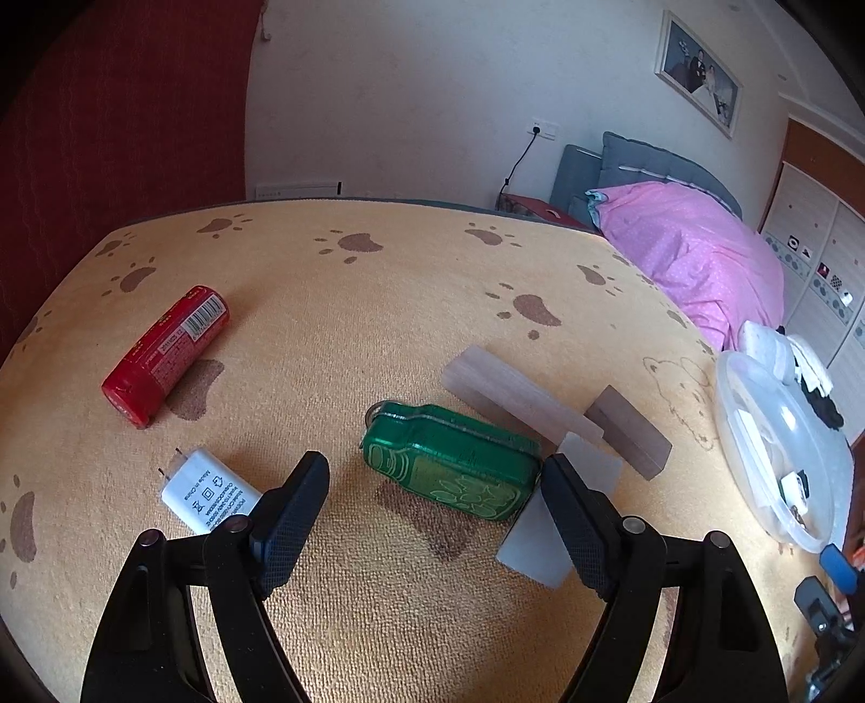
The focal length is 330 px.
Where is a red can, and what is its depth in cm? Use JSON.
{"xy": [160, 357], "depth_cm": 12.8}
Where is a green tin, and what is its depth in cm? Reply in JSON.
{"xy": [454, 459], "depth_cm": 11.3}
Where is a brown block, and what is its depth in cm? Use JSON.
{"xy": [629, 433], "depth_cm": 16.5}
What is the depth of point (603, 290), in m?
0.323
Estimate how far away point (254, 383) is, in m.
0.160
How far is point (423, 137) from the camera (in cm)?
126.4
